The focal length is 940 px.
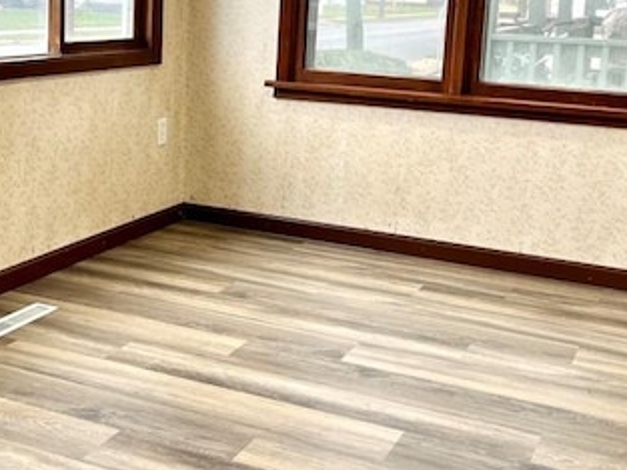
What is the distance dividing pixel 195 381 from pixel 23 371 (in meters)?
0.49

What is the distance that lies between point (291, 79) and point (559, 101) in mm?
1137

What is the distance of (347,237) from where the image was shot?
13.6 feet

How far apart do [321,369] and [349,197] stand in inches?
55.9

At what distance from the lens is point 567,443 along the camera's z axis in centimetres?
249

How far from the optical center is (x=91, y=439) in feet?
7.56

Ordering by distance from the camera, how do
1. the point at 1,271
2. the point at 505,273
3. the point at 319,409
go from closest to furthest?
the point at 319,409 < the point at 1,271 < the point at 505,273

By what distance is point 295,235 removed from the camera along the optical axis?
4236 mm

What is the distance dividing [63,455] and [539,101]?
2.36m

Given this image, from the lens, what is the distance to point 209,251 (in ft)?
12.9

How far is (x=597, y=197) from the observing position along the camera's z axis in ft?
12.3

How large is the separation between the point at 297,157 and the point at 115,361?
166cm

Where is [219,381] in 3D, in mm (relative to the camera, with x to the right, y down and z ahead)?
(-269, 411, 2696)

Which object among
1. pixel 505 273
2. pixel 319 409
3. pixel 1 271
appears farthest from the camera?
pixel 505 273

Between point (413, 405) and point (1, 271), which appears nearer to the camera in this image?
point (413, 405)

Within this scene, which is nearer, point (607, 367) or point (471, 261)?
point (607, 367)

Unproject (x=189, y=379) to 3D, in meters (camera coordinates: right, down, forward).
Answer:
(-0.35, 0.41, 2.69)

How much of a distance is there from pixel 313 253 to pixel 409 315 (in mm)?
779

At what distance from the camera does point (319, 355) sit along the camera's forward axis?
116 inches

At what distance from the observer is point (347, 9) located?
158 inches

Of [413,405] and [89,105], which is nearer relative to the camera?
[413,405]

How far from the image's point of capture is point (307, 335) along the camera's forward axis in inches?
122

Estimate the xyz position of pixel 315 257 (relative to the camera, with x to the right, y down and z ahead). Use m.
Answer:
(0.00, 0.09, 3.96)
